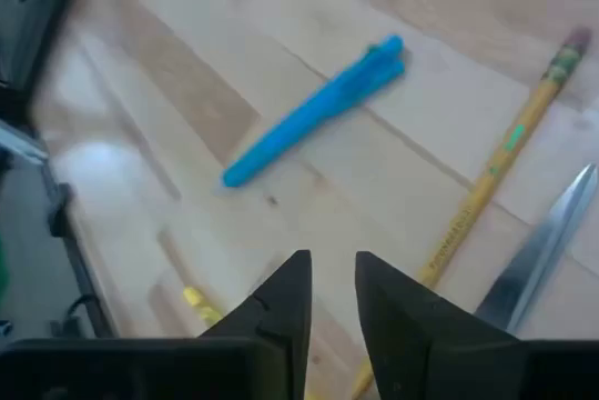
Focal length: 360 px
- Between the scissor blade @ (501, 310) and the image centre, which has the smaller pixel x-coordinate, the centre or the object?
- the centre
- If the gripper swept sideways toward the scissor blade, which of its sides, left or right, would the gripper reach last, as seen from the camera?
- right
